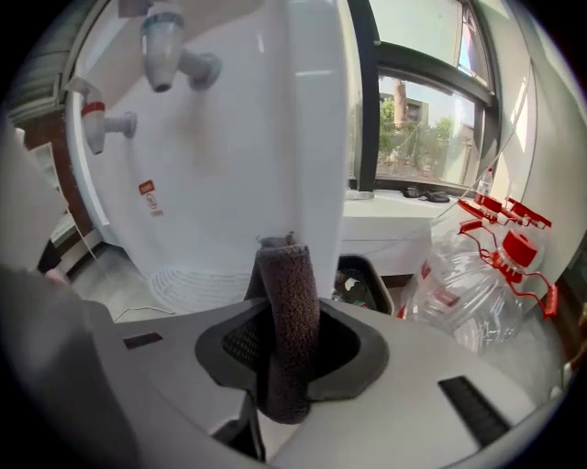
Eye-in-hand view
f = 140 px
Q: Quick one: depth of pixel column 413, row 215? Reply in plain English.
A: The depth of pixel column 413, row 215 is 395 millimeters.
Q: At what distance from the camera does pixel column 265, row 190 appear? Reply in plain English.
A: The distance from the camera to pixel column 265, row 190 is 107 millimeters.
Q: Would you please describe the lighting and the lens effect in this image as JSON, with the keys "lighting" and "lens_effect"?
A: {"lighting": "bright daylight", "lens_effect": "wide-angle fisheye distortion with dark corners"}
Q: Depth estimate for the rolled cloth near column 286, row 284, please. Reply in plain English.
A: The estimated depth of the rolled cloth near column 286, row 284 from the camera is 69 millimeters.
Q: How far from the camera would you say the black bin near column 362, row 286 is? Reply in plain English.
A: From the lens, the black bin near column 362, row 286 is about 454 millimeters away.
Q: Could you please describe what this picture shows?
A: A gripper holds a rolled, brownish-grey cloth in front of a white water dispenser, with clear plastic bottles and a window to the right.
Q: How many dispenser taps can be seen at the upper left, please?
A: Two taps
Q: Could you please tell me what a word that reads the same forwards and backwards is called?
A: It is called a palindrome.
